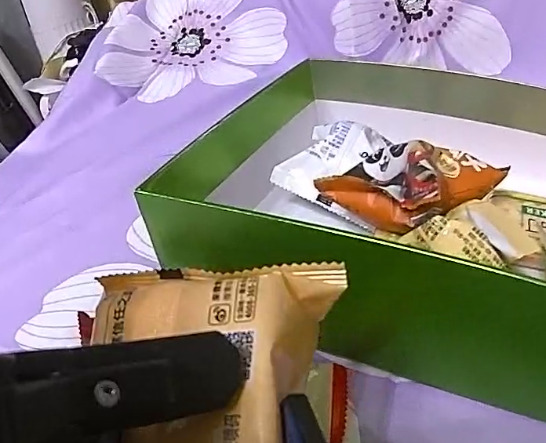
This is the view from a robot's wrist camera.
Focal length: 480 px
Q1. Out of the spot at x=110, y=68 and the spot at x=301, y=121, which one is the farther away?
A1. the spot at x=110, y=68

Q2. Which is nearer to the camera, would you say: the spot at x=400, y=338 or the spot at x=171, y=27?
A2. the spot at x=400, y=338

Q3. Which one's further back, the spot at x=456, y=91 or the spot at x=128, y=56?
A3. the spot at x=128, y=56

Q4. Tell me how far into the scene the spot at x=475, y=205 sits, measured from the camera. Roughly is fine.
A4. 22 cm

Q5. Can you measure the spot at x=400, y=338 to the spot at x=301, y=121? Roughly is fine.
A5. 21 cm

